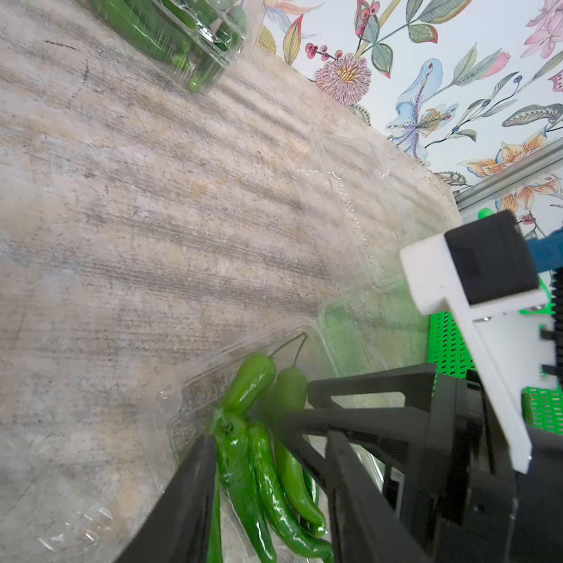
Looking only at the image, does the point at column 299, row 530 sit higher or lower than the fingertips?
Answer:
lower
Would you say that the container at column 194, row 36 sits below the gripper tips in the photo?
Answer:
no
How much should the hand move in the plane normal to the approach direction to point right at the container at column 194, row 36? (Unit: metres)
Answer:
left 0.067m; up 0.136m
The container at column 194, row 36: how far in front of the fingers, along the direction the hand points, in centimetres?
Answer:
26.4cm
